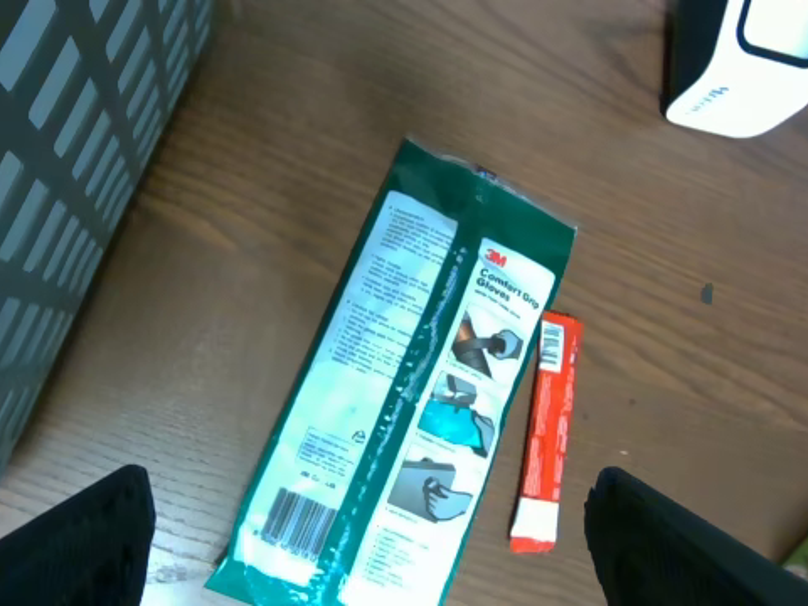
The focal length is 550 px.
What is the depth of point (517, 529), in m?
0.346
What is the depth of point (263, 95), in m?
0.357
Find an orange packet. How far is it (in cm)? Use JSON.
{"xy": [561, 329], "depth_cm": 37.3}
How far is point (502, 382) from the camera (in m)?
0.353
